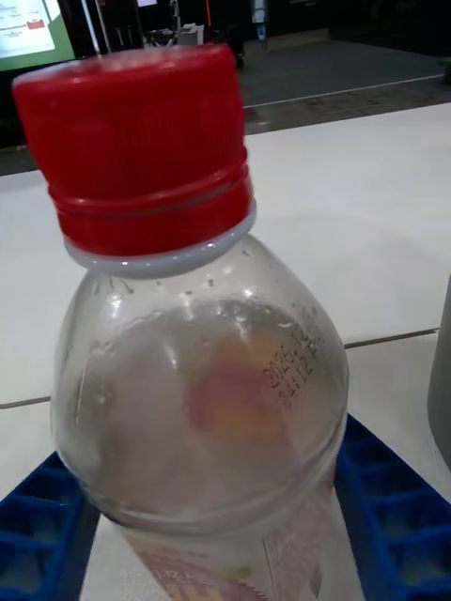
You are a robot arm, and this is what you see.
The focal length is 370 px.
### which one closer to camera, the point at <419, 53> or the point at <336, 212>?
point at <336, 212>

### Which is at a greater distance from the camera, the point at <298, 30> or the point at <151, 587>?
point at <298, 30>

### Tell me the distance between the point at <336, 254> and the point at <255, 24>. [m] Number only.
5.14

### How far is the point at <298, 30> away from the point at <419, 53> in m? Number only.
1.47

